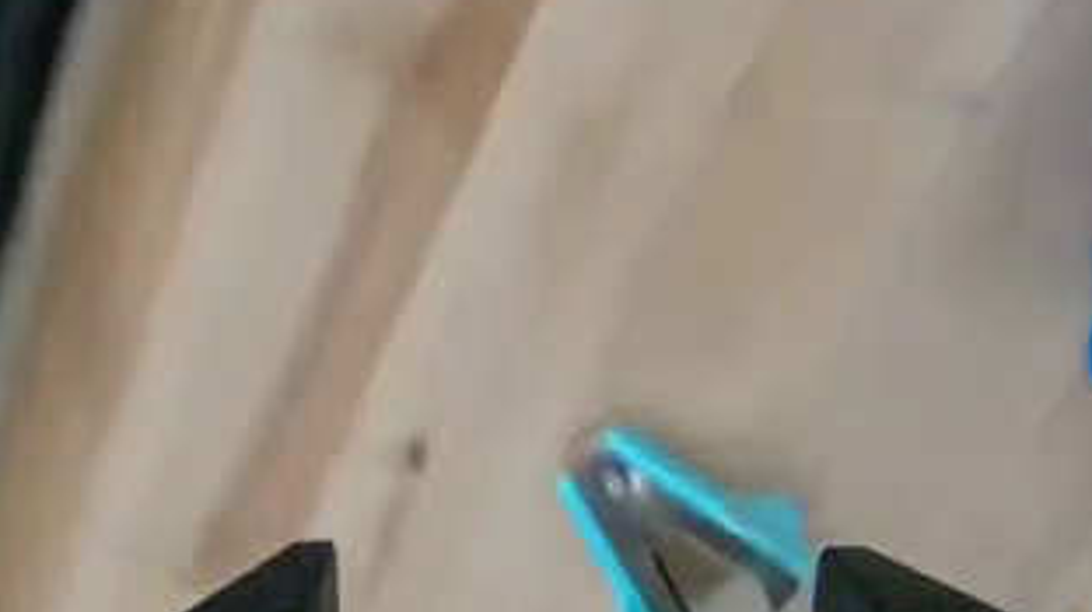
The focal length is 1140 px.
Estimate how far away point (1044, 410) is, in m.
0.238
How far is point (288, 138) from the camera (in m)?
0.254
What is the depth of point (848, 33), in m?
0.224
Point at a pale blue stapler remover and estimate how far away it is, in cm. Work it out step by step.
Position in the image: (642, 543)
Opposite edges: (603, 569), (785, 499)
Apparent size = √((785 − 603)² + (569 − 499)²) = 195 px
Actual size ≈ 4.5 cm
Depth = focal length × actual size ÷ apparent size = 1140 × 4.5 ÷ 195 = 26.3 cm
